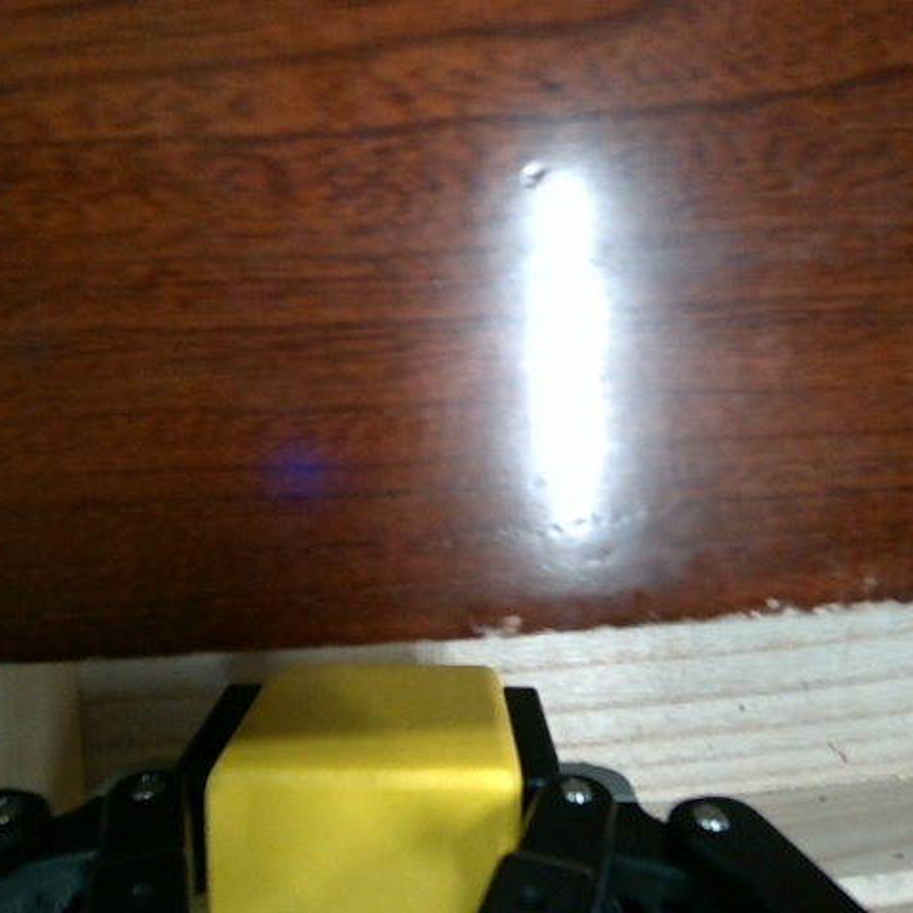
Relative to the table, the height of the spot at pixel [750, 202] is 0.0 in.
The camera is 4.2 in above the table.
